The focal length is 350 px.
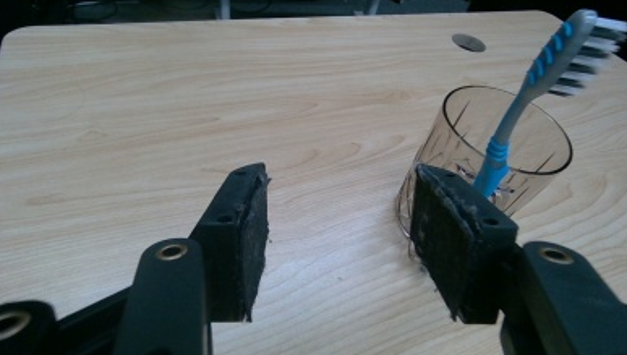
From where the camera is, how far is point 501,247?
0.235 ft

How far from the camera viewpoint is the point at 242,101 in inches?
13.23

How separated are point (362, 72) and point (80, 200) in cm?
30.6

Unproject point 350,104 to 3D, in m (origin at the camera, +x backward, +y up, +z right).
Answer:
(-0.361, 0.075, 0.038)

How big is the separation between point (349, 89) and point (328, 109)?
0.045 meters

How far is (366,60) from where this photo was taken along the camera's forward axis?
1.384 feet

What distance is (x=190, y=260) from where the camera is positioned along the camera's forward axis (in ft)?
0.207

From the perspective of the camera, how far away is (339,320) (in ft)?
0.724

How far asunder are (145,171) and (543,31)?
0.636 meters

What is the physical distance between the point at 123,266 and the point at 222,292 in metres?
0.176

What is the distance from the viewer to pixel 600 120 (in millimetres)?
423

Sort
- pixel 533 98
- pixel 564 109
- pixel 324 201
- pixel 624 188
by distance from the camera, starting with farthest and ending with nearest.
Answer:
pixel 564 109, pixel 624 188, pixel 324 201, pixel 533 98

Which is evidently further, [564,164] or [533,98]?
[564,164]

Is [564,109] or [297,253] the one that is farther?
[564,109]

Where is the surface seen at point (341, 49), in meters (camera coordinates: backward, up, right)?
(-0.428, 0.157, 0.033)

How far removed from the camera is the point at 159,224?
0.788 ft

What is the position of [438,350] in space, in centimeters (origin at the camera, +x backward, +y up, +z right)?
(-21.9, -10.7, 7.7)

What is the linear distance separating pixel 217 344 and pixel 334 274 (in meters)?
0.084

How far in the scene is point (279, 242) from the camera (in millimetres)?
248

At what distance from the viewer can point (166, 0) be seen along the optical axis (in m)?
1.618

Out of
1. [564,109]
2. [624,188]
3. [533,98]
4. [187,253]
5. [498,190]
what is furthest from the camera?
[564,109]

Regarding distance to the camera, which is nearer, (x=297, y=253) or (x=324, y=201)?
(x=297, y=253)

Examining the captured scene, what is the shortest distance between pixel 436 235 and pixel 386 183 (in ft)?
0.702
